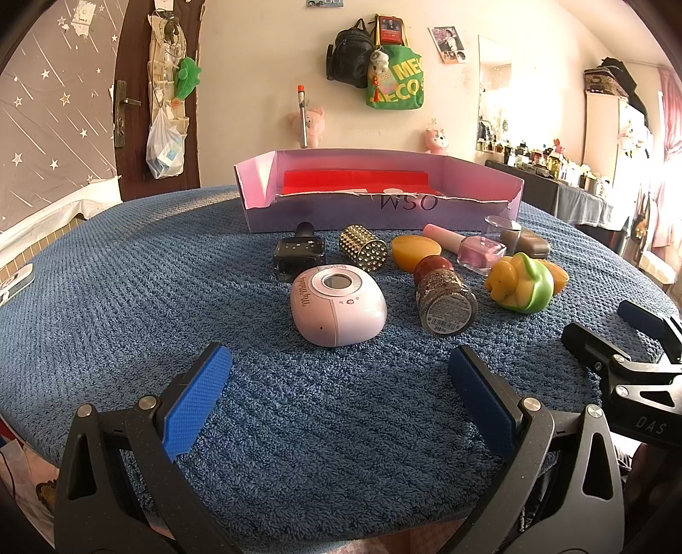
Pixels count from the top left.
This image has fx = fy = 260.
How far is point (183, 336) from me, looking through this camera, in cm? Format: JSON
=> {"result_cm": 12.1}
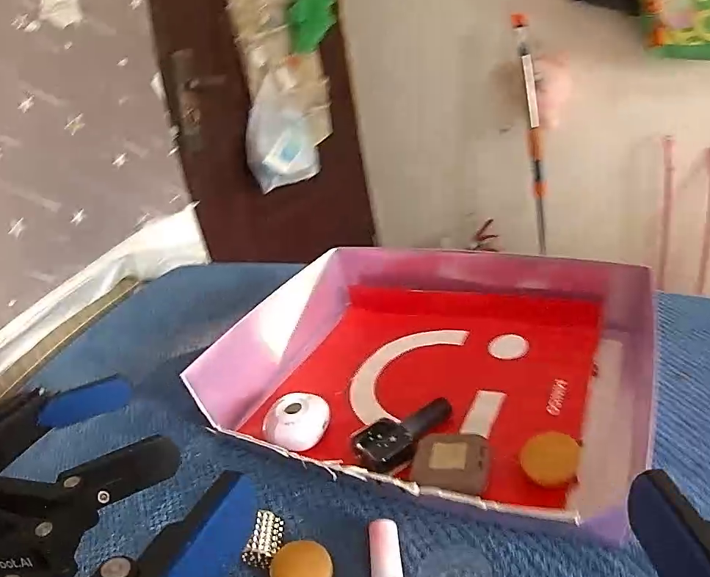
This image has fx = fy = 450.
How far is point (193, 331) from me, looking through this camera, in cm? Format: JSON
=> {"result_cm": 54.5}
